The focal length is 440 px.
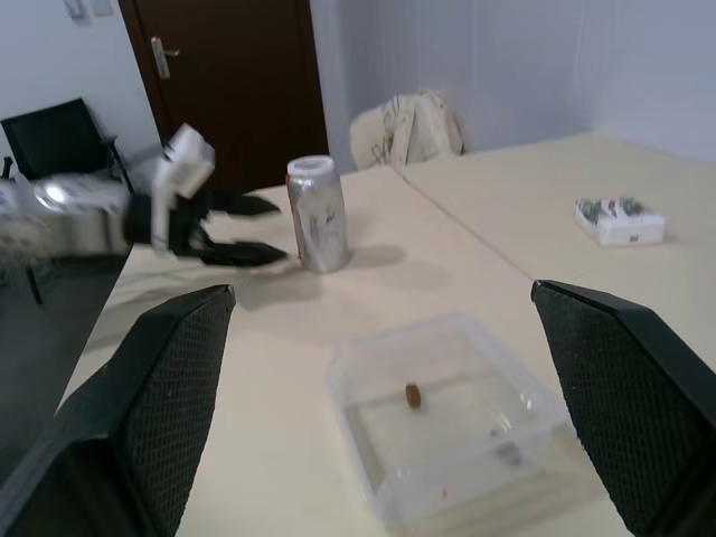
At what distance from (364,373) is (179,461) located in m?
0.258

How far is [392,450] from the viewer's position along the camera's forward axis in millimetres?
262

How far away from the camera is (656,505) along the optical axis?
0.063 metres

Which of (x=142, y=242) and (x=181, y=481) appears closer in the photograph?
(x=181, y=481)

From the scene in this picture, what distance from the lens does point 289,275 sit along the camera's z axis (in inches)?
18.16

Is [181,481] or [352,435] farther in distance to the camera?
[352,435]

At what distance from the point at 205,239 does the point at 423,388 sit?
0.249 metres

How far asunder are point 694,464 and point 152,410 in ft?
0.243

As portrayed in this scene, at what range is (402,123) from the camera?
4.376 feet

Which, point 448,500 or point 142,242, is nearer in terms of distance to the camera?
point 448,500

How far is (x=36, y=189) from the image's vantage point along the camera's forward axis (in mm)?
377

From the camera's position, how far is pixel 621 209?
47.2 cm

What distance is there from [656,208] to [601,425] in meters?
0.552

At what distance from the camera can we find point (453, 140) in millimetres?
1244

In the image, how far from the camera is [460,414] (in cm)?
28.0

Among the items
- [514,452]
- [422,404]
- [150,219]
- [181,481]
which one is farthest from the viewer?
[150,219]

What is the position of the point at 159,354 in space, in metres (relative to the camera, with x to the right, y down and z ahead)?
(-0.029, 0.013, 0.066)

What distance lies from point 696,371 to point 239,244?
0.415 m

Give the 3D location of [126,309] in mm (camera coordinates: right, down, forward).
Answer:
(-216, 41, 423)

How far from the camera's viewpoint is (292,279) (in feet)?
1.488

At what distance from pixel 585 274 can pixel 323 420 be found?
283 mm

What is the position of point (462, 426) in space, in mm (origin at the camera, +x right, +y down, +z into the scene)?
(68, 99, 272)

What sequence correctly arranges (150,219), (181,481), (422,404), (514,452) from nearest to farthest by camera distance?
(181,481) → (514,452) → (422,404) → (150,219)
